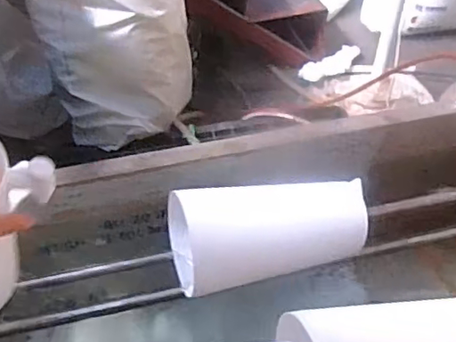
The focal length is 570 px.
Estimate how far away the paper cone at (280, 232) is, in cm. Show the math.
Opposite edges: (169, 245), (368, 228)
Actual size ≈ 25.0 cm
Size in the image = √((368 - 169)² + (245 - 228)²) = 200 px
Depth = focal length × actual size / size in the image = 570 × 25.0 / 200 = 71.2 cm
